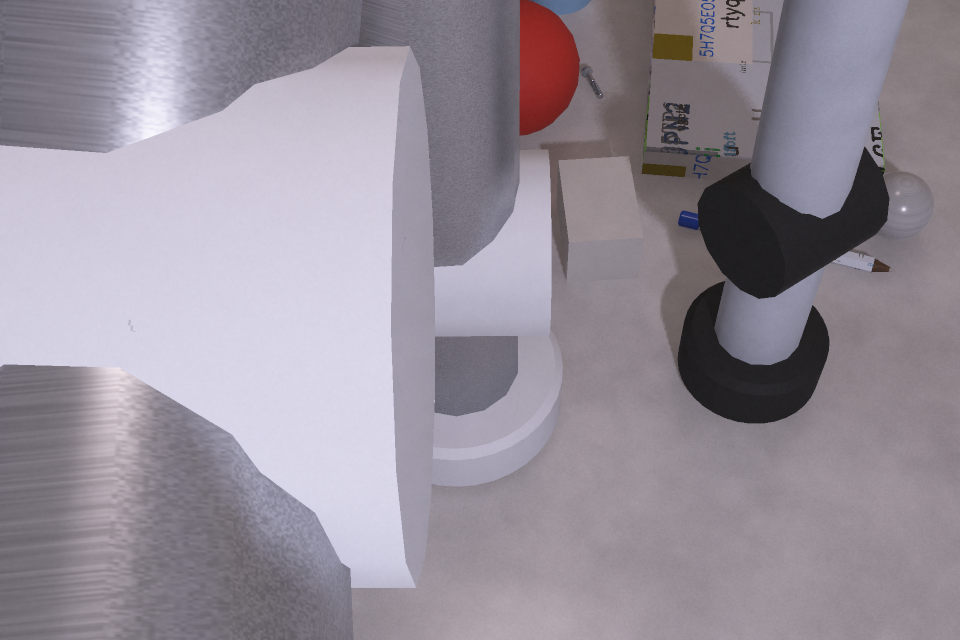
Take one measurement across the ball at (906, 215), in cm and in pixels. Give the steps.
True span ≈ 3.7 cm
Edges: (904, 239), (910, 173)
Span in the image = √((910 − 904)² + (239 − 173)²) = 66 px
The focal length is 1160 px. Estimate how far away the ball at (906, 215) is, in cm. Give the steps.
Depth = focal length × true span ÷ span in the image = 1160 × 3.7 ÷ 66 = 65.0 cm
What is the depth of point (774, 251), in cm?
48.7
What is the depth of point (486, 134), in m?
0.414
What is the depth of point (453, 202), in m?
0.436
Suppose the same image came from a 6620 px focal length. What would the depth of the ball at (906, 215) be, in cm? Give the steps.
Depth = focal length × true span ÷ span in the image = 6620 × 3.7 ÷ 66 = 371.1 cm
